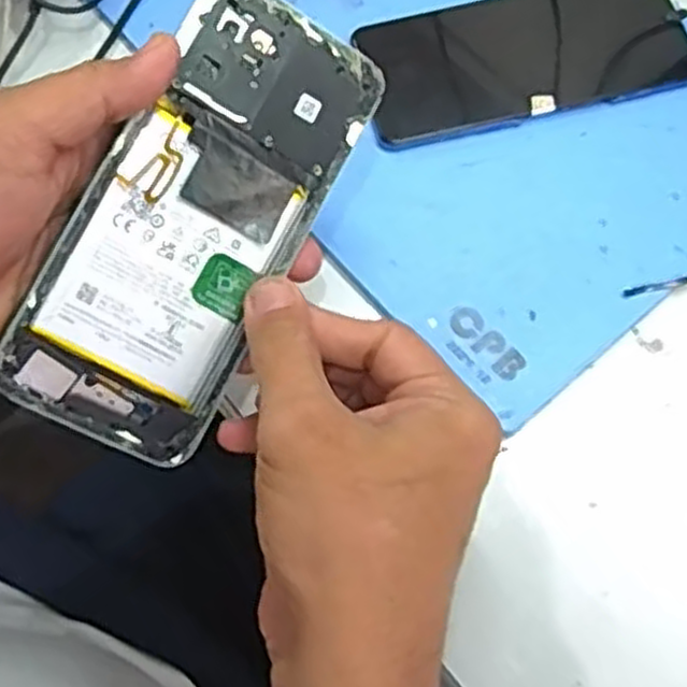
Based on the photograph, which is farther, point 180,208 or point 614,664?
point 614,664

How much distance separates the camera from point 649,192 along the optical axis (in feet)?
1.255

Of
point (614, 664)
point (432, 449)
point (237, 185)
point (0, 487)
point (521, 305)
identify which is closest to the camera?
point (432, 449)

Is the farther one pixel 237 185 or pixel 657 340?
pixel 657 340

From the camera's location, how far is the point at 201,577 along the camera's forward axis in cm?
51.3

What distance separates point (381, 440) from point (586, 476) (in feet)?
0.440

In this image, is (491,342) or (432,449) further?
(491,342)

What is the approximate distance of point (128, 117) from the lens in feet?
0.867

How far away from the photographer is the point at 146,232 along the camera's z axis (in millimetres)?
283

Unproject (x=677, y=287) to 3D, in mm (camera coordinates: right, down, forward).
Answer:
(146, -26, 372)

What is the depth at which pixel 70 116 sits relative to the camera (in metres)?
0.242

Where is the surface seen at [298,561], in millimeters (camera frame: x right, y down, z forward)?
(-13, 61, 244)

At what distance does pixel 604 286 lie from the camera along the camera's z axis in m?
0.368

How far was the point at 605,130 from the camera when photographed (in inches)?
15.50

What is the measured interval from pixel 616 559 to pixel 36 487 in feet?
1.138

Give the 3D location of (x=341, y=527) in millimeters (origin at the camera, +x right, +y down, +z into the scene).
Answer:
(-1, 51, 242)

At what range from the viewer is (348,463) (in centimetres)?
24.5

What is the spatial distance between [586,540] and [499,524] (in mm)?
34

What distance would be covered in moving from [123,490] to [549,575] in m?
0.287

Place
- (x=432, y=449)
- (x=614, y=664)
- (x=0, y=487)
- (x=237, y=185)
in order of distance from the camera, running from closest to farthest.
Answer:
(x=432, y=449) < (x=237, y=185) < (x=614, y=664) < (x=0, y=487)

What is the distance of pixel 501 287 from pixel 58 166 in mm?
198

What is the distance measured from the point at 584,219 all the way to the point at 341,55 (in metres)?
0.145

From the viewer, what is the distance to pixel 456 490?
0.261 metres
